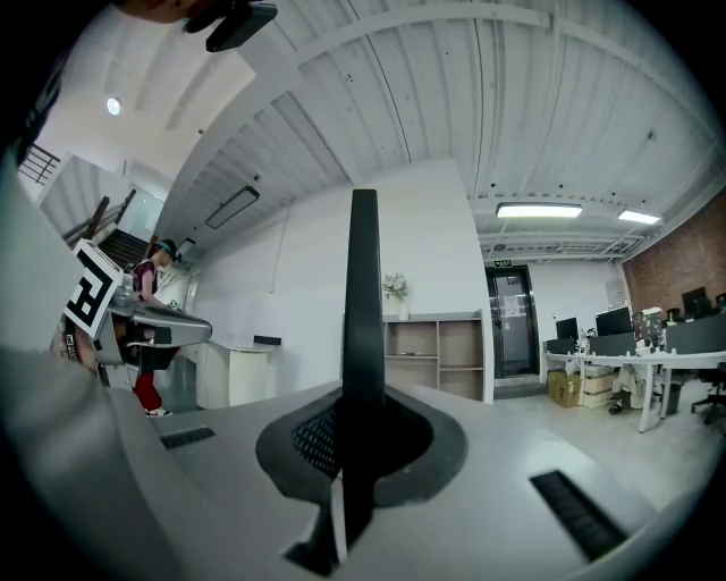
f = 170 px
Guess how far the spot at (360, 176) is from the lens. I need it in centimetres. About 167.4 centimetres.
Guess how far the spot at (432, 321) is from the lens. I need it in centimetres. About 104.1 centimetres.
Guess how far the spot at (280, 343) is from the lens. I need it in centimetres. About 160.9 centimetres.
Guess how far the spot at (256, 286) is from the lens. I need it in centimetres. About 203.4 centimetres.
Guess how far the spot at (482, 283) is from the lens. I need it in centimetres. About 107.1 centimetres.
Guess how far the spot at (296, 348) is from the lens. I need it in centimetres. About 151.7 centimetres.
